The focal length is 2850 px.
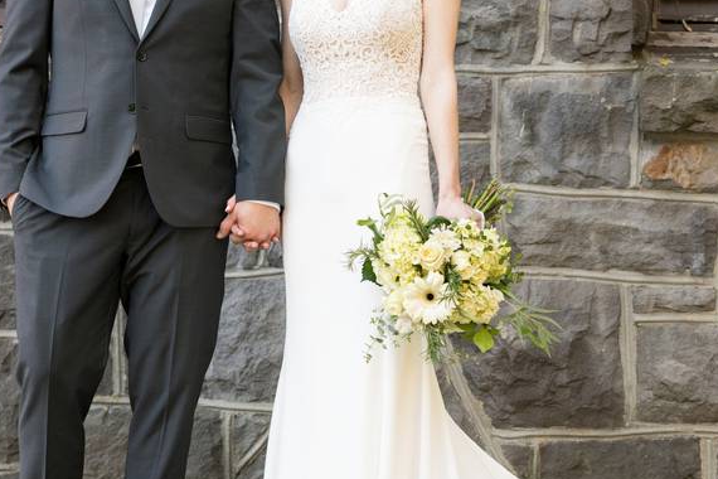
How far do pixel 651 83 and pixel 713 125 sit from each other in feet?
0.78

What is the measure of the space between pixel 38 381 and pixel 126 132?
67 centimetres

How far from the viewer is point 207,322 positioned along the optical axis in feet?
24.3

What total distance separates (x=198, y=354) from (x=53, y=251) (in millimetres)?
486

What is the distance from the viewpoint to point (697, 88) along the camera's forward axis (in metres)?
8.88

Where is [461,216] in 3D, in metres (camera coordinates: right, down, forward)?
(0.26, -0.06, 7.29)

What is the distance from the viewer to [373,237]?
7.16 metres

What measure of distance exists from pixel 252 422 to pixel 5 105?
91.1 inches

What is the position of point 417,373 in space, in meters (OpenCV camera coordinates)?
(0.15, 0.35, 7.42)

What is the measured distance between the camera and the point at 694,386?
906 centimetres

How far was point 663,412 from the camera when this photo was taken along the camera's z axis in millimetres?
9087

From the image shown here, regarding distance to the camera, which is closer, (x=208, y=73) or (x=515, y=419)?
(x=208, y=73)

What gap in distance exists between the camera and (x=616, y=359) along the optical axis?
29.7 ft

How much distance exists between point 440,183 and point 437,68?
30 centimetres

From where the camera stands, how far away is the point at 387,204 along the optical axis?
23.9ft

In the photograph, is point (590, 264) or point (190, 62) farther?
point (590, 264)

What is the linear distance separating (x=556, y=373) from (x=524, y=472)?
33 cm

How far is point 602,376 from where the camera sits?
9.03m

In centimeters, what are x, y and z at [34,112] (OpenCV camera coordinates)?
(-82, -32, 725)

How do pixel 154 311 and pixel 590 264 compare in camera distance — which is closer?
pixel 154 311

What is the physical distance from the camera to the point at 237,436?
9.29 m
